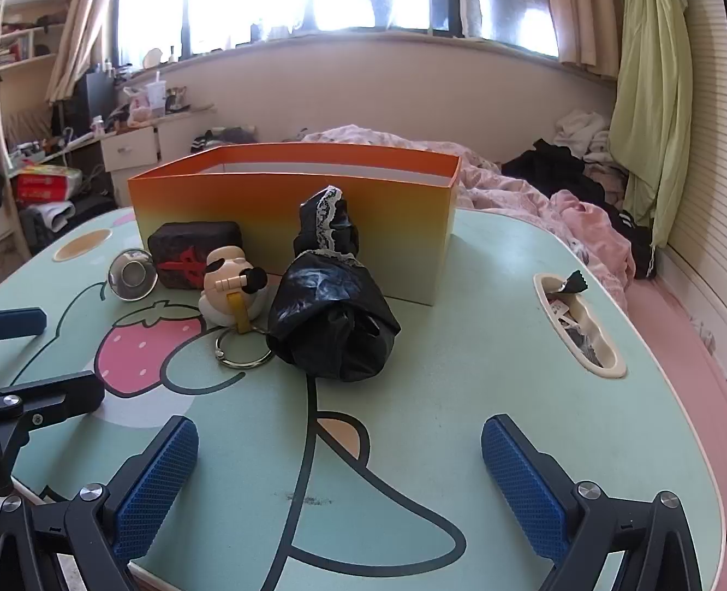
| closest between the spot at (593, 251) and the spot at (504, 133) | The spot at (593, 251). |
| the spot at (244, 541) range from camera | 3.1 inches. |
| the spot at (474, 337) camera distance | 6.5 inches. |
